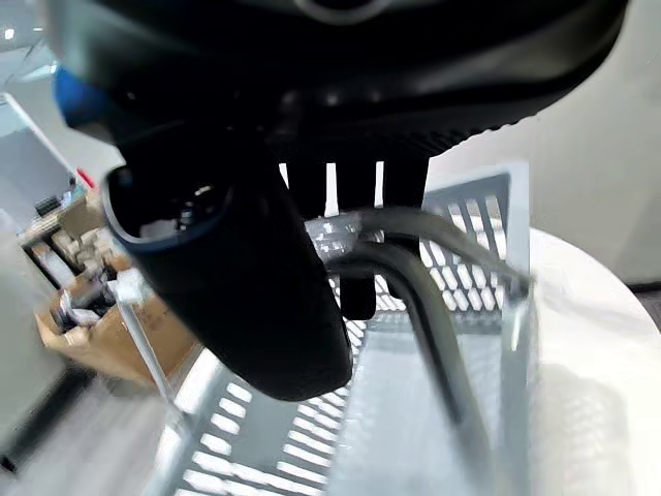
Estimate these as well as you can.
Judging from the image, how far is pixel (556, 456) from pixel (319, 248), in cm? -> About 36.4 cm.
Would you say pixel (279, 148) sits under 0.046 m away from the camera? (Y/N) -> N.
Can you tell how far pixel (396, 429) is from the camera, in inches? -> Somewhere near 15.0 in.
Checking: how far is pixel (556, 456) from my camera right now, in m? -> Approximately 0.303 m.
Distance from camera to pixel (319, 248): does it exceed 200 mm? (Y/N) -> N.
